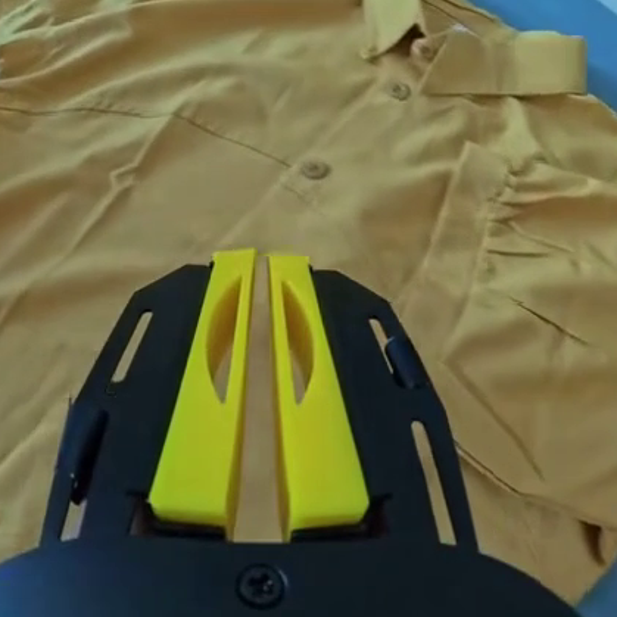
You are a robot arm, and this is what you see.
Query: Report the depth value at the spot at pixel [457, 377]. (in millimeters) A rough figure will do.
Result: 265 mm
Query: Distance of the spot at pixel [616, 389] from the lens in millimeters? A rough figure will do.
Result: 262 mm
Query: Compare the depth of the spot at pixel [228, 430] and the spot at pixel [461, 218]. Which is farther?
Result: the spot at pixel [461, 218]
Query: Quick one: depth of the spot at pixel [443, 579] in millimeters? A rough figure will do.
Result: 50 mm
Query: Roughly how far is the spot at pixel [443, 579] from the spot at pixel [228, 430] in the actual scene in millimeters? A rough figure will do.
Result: 43 mm
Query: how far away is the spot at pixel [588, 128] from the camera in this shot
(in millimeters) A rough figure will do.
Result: 320 mm
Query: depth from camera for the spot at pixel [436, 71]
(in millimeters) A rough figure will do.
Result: 310 mm
